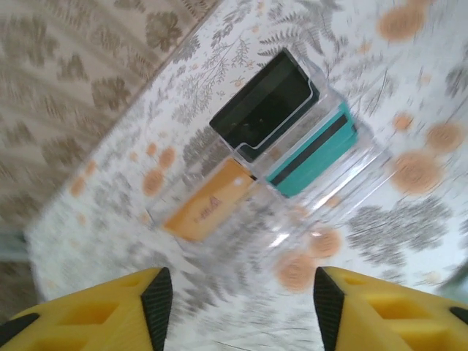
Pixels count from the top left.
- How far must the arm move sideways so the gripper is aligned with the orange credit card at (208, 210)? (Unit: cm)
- 2.8 cm left
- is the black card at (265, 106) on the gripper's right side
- Yes
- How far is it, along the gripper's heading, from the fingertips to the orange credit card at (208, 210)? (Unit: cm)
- 15.8 cm
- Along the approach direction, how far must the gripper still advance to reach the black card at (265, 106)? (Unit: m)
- 0.176 m
